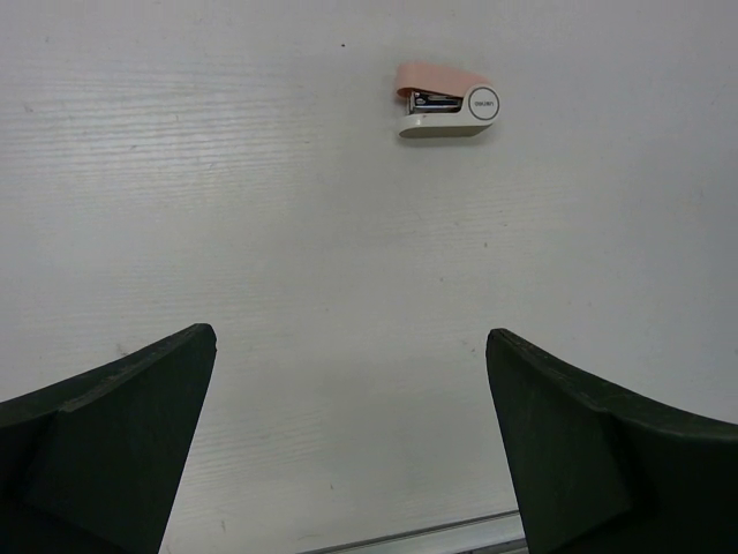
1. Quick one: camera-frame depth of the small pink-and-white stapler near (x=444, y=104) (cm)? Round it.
Approximately 28cm
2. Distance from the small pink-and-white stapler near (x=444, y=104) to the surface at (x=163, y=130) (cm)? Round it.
Approximately 17cm
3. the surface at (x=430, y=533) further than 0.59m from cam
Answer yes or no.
No
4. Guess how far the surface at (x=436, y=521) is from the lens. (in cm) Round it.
Approximately 31cm
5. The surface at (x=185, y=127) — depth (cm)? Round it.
Approximately 27cm
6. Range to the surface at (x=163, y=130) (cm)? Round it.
Approximately 27cm
